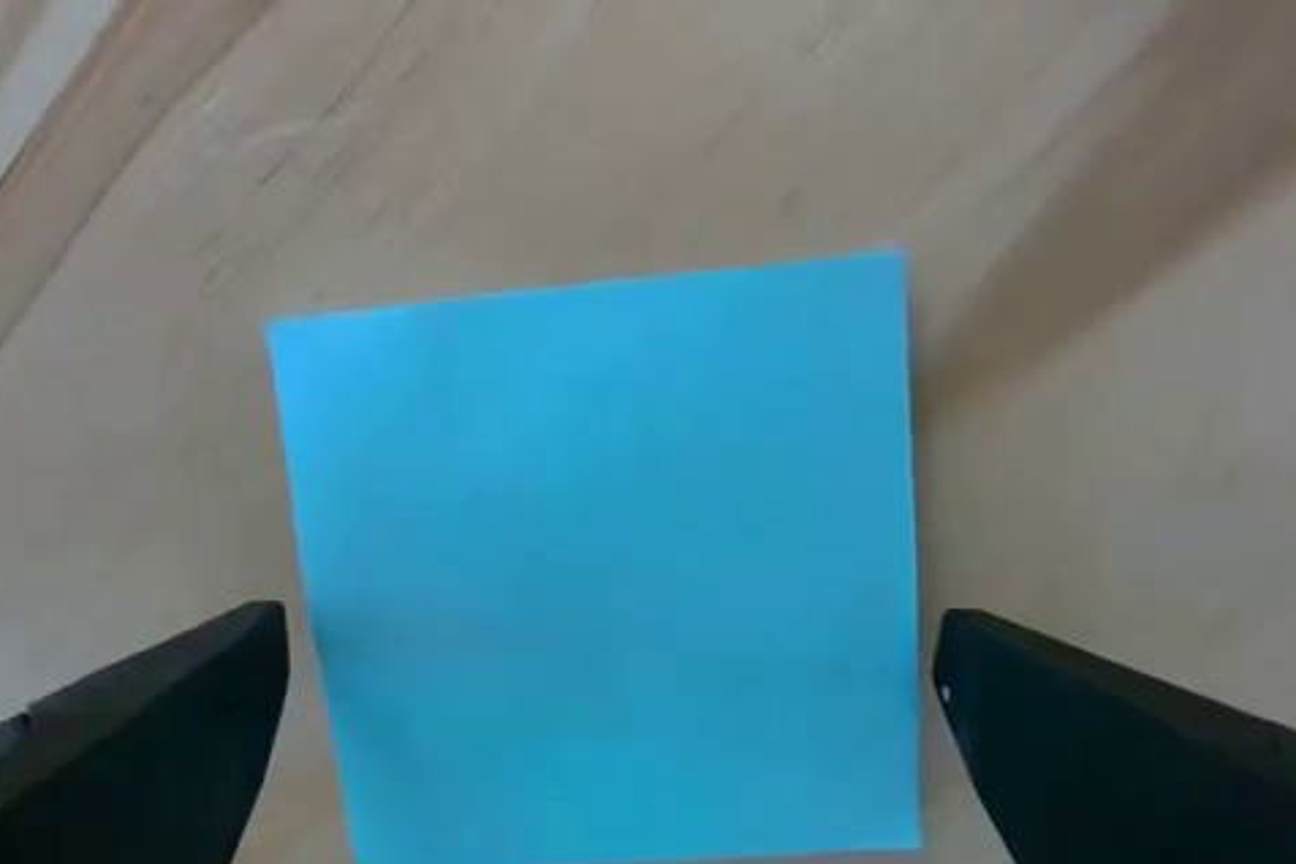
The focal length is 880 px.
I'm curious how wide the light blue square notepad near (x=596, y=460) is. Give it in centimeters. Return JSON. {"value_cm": 7.4}
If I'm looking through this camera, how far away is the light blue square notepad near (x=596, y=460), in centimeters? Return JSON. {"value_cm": 10.4}
